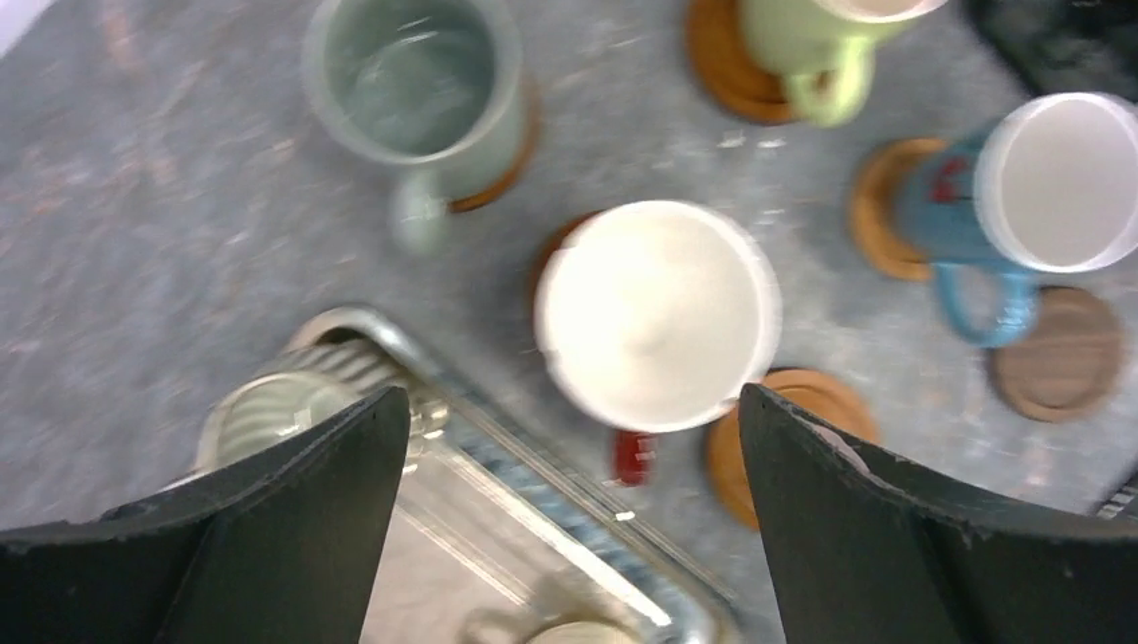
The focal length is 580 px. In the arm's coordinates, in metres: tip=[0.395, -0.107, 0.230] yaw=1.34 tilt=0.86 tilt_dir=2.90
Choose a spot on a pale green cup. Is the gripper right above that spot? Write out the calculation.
Pale green cup: at (808, 36)
Spot straight below the gripper: (570, 358)
Offset right in the picture ≈ 0.119 m
Offset up in the picture ≈ 0.157 m
Picture right, in the arm's axes = (cos(yaw), sin(yaw)) = (cos(1.34), sin(1.34)) = (0.229, 0.973)
Picture up, in the arm's axes = (-sin(yaw), cos(yaw)) = (-0.973, 0.229)
Move = offset right × picture right + offset up × picture up = 0.119 × (0.229, 0.973) + 0.157 × (-0.973, 0.229) = (-0.126, 0.152) m
Target = tip + move = (0.395, -0.107) + (-0.126, 0.152) = (0.269, 0.045) m
Distance to move = √((-0.126)² + 0.152²) = 0.197 m
Lined up (within 0.02 m)? 0.197 ≥ 0.02, so no
